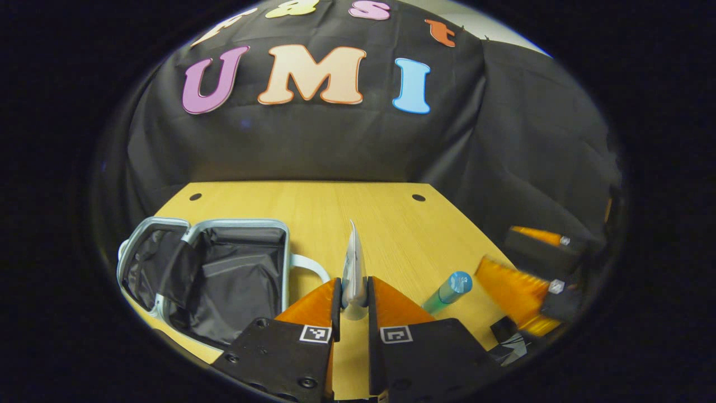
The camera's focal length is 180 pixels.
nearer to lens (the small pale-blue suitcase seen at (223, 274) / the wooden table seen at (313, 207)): small pale-blue suitcase
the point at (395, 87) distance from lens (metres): 0.493
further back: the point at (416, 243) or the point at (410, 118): point at (410, 118)
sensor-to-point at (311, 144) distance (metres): 0.559
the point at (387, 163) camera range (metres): 0.674
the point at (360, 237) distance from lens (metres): 0.414
